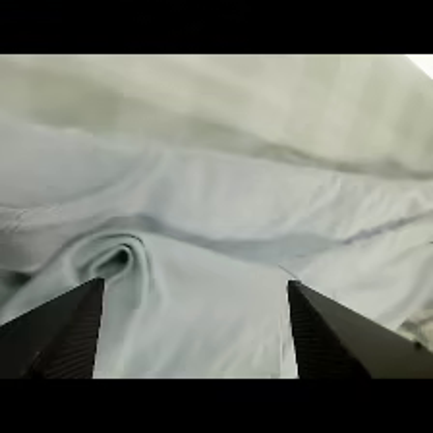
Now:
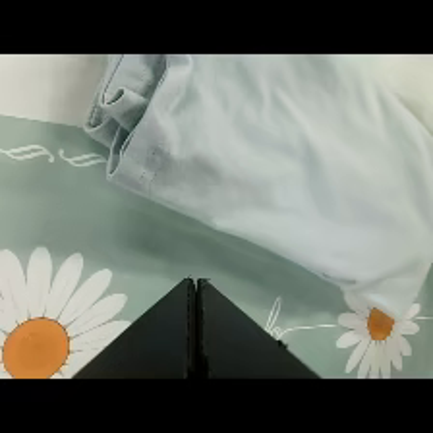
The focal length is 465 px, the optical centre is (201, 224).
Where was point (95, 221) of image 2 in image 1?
out of view
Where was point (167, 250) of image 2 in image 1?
out of view
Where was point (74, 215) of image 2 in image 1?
out of view
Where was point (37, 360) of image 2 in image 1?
out of view
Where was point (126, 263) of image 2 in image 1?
out of view
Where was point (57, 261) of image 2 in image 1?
out of view
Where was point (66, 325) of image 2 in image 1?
out of view
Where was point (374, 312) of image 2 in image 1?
out of view
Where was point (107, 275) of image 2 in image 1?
out of view
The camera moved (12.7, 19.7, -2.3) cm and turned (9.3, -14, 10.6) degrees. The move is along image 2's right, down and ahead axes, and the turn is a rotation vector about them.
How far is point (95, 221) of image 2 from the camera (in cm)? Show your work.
Same point in image 1: out of view, so can't triangulate
Depth by eye ≈ 28.3 cm
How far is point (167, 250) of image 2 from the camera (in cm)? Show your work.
Same point in image 1: out of view, so can't triangulate
Depth by eye ≈ 31.0 cm
